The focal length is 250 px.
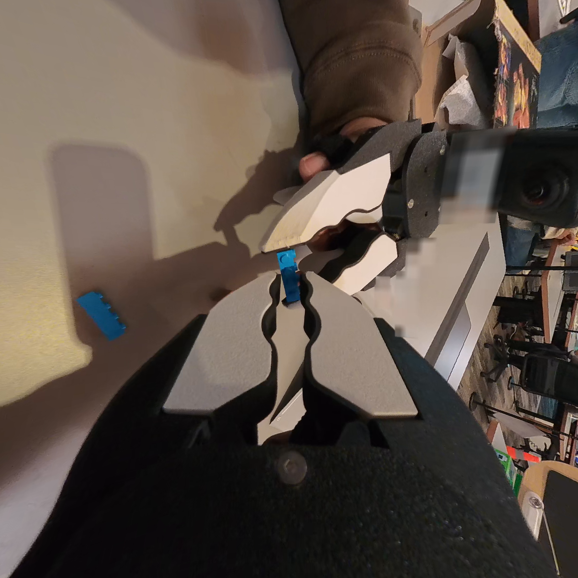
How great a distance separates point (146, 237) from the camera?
0.18 meters

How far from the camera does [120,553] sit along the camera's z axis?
0.130 ft

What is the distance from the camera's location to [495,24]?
32.2 centimetres

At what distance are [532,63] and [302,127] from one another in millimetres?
499

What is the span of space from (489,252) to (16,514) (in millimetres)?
828

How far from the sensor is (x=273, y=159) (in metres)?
0.23

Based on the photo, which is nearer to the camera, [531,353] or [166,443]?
[166,443]

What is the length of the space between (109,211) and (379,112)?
0.708 ft

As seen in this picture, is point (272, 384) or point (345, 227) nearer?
point (272, 384)

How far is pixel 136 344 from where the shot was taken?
18.1 cm

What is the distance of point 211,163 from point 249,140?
0.04 m

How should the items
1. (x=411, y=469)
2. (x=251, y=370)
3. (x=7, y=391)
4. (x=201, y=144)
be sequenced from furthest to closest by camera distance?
(x=201, y=144), (x=7, y=391), (x=251, y=370), (x=411, y=469)

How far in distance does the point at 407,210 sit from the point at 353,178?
54 millimetres

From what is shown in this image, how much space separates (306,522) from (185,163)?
0.704 ft

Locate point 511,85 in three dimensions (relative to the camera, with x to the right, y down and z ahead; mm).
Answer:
(337, -308, 379)

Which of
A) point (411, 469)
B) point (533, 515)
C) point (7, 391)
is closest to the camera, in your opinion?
point (411, 469)

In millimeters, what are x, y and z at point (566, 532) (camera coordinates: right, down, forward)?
(346, 304, 308)

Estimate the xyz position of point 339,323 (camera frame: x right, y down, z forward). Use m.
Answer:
(0.019, 0.013, 0.093)

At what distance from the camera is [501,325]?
12.304 feet

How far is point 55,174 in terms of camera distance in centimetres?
15.0

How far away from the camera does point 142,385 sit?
6.9 cm

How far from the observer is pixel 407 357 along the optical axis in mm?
79
